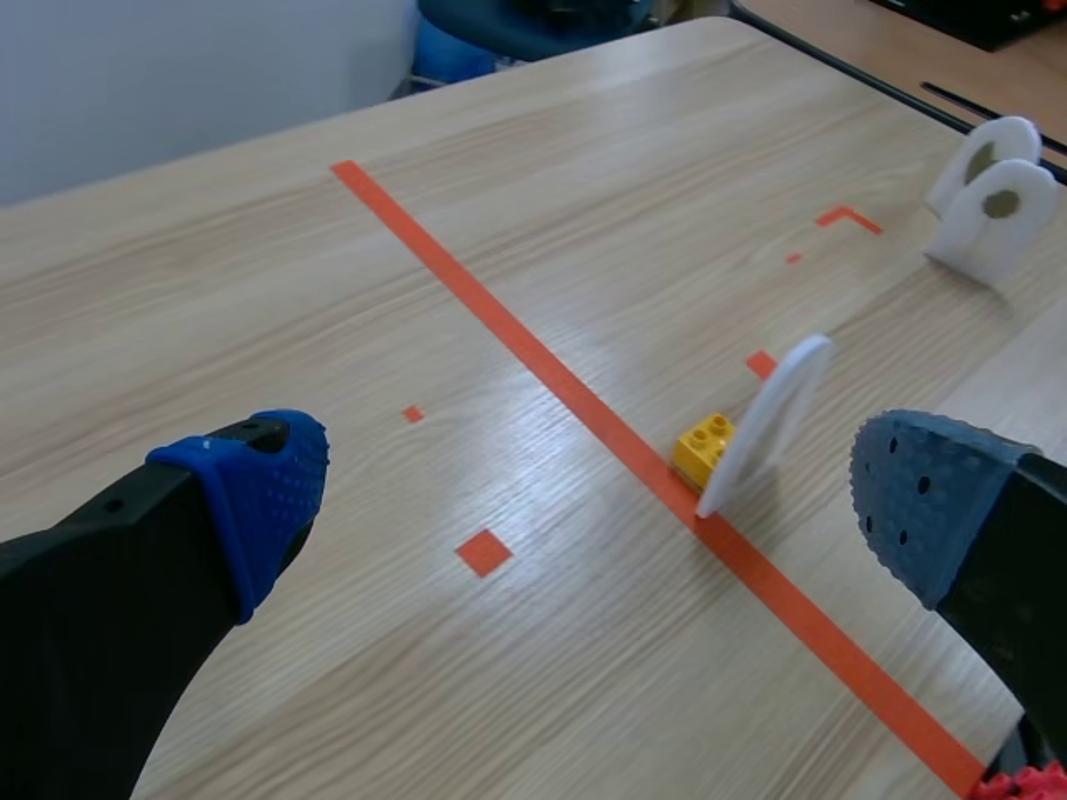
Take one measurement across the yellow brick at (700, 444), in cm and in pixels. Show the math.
Actual size ≈ 3.9 cm
Endpoints: (683, 479), (716, 414)
Apparent size = √((716 - 683)² + (479 - 414)²) = 73 px
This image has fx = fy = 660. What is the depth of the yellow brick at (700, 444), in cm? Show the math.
Distance from the camera = focal length × actual size / apparent size = 660 × 3.9 / 73 = 35.3 cm
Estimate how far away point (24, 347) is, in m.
0.36
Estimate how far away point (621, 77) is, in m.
0.62
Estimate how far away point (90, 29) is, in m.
0.94
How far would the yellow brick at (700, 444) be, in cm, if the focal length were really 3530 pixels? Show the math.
Distance from the camera = focal length × actual size / apparent size = 3530 × 3.9 / 73 = 188.6 cm
